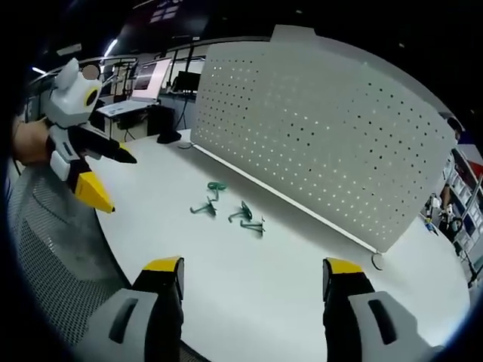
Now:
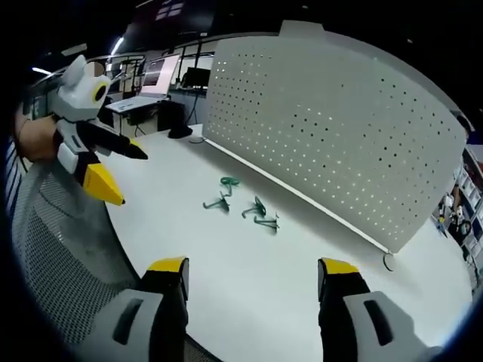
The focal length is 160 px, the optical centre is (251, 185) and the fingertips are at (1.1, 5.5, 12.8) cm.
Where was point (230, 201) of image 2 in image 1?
[217, 206]
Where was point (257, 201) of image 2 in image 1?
[244, 206]
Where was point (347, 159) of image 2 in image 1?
[333, 162]
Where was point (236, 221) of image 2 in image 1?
[223, 225]
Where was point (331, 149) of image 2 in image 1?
[317, 153]
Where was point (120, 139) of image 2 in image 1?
[110, 143]
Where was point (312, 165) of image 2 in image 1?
[298, 169]
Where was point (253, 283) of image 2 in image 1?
[240, 286]
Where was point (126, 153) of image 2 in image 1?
[115, 157]
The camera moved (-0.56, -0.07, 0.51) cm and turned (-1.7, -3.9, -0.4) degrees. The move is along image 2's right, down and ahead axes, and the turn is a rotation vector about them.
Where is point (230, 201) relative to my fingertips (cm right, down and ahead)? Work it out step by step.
Match in image 1: (217, 206)
Lens distortion: small
Corrected for the turn = (217, 206) rotated by (1.7, 3.9, 0.4) degrees = (228, 201)
Parallax in x = 228 − 230 = -2 px, too small to triangulate
Estimated depth ≈ 32.2 cm
Right of the camera = (x − centre x) × depth ÷ focal length = (230 − 251) × 32.2 ÷ 160 = -4.2 cm
Down from the camera = (y − centre y) × depth ÷ focal length = (201 − 185) × 32.2 ÷ 160 = 3.2 cm
From the fingertips = (right, down, depth) − fingertips = (-4.2, 3.2, 32.2) − (1.1, 5.5, 12.8) = (-5.3, -2.3, 19.4) cm
If I closed now, would that point be between the fingertips? no
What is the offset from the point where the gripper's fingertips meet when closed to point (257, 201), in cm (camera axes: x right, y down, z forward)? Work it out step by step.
Match in image 1: (244, 206)
Lens distortion: small
Corrected for the turn = (244, 206) rotated by (1.7, 3.9, 0.4) degrees = (255, 201)
Parallax in x = 255 − 257 = -2 px, too small to triangulate
Estimated depth ≈ 32.0 cm
Right of the camera = (x − centre x) × depth ÷ focal length = (257 − 251) × 32.0 ÷ 160 = 1.2 cm
Down from the camera = (y − centre y) × depth ÷ focal length = (201 − 185) × 32.0 ÷ 160 = 3.2 cm
From the fingertips = (right, down, depth) − fingertips = (1.2, 3.2, 32.0) − (1.1, 5.5, 12.8) = (0.1, -2.3, 19.2) cm
If I closed now, would that point be between the fingertips? no
